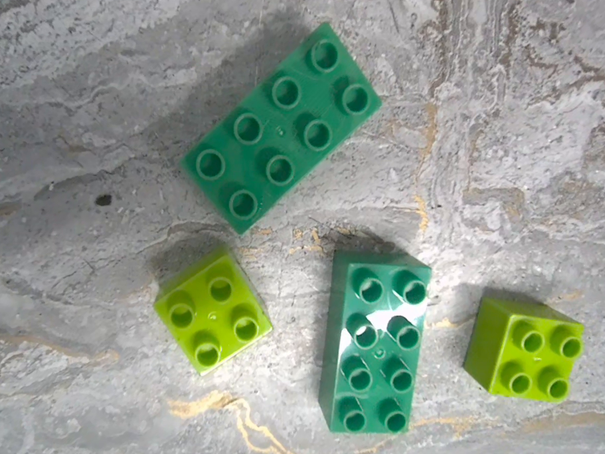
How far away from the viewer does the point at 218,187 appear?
0.472 ft

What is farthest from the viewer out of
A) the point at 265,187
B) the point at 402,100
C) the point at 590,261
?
the point at 590,261

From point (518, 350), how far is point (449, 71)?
100mm

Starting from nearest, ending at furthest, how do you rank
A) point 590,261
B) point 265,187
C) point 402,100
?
point 265,187, point 402,100, point 590,261

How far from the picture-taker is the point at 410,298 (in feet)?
0.531

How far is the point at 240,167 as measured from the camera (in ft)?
0.475

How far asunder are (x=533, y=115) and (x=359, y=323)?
0.099 metres

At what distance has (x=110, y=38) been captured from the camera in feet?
0.484

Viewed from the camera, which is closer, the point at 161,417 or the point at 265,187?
the point at 265,187

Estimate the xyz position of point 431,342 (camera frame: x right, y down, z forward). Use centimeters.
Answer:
(5.2, 4.5, 19.0)

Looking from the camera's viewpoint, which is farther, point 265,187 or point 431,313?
point 431,313

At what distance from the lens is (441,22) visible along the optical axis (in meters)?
0.168

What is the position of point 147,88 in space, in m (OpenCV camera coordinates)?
(-0.054, -0.044, 0.152)

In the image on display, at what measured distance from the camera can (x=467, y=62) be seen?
173 mm

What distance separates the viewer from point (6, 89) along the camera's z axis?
14.4cm

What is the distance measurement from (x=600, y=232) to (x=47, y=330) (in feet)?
0.723

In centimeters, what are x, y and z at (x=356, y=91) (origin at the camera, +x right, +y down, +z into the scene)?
(1.6, -3.9, 14.6)

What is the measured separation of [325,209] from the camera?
172 mm

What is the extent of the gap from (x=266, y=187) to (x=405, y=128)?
2.33 inches

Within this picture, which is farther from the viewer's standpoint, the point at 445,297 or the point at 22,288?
the point at 445,297

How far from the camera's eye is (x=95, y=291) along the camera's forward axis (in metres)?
0.160

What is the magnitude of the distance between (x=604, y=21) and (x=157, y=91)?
0.534 feet

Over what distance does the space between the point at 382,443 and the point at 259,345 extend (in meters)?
0.070
